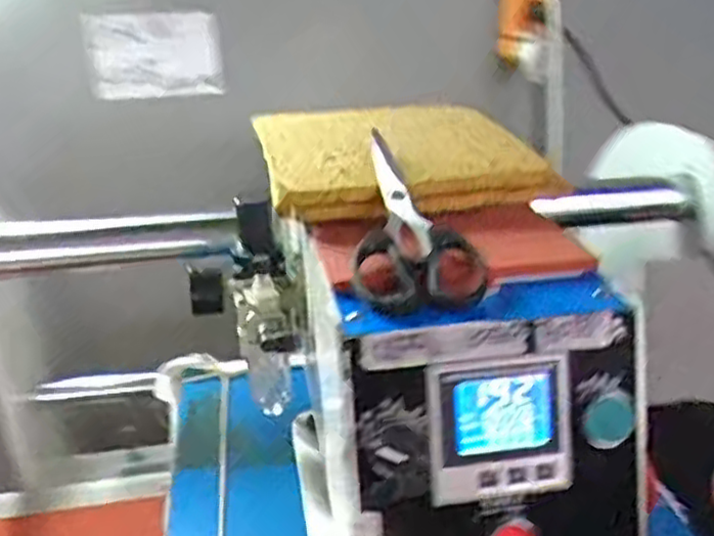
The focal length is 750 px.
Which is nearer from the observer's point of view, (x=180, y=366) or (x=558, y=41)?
(x=180, y=366)

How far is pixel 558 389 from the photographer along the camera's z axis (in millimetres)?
381

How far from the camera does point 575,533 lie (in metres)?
0.393

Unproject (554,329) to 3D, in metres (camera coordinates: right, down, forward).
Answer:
(0.100, 0.031, 0.378)

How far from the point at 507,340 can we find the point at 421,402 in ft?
0.173

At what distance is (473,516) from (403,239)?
0.508ft

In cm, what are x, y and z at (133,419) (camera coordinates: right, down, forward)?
(-31.1, 21.2, 104.7)

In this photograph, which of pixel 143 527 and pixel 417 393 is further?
pixel 143 527

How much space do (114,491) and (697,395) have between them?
0.804 meters

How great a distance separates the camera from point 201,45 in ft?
3.140

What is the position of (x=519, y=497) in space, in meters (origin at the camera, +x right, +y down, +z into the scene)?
(0.083, 0.117, 0.384)

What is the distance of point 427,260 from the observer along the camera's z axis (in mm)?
402

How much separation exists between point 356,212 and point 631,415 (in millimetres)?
197

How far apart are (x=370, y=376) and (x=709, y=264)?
0.617m

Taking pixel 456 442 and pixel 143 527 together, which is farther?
pixel 143 527

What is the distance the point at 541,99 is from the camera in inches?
38.78

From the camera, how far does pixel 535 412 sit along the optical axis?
0.380 meters

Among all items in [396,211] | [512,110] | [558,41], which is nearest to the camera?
[396,211]

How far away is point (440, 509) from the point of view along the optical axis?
1.233 feet

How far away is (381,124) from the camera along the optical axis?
0.564m

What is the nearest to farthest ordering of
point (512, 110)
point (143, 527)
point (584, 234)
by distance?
point (143, 527) → point (584, 234) → point (512, 110)

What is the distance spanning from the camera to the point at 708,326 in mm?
962

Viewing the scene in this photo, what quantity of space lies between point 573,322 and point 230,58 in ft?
3.345
